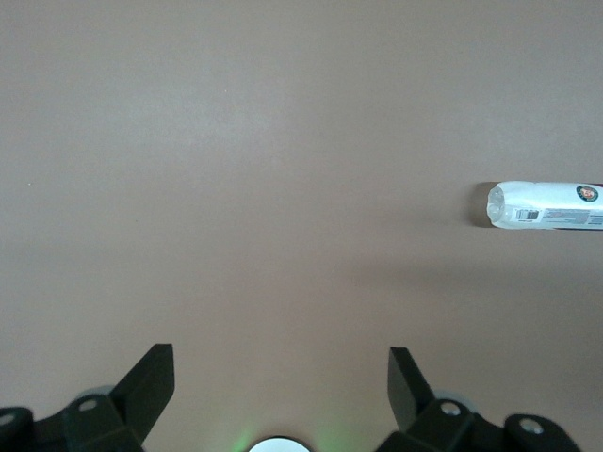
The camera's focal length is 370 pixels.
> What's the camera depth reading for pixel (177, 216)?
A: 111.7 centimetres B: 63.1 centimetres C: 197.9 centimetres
B: 63.1 centimetres
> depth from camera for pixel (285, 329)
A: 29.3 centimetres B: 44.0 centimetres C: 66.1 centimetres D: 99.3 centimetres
C: 66.1 centimetres
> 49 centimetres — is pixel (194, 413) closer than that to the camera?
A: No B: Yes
A: No
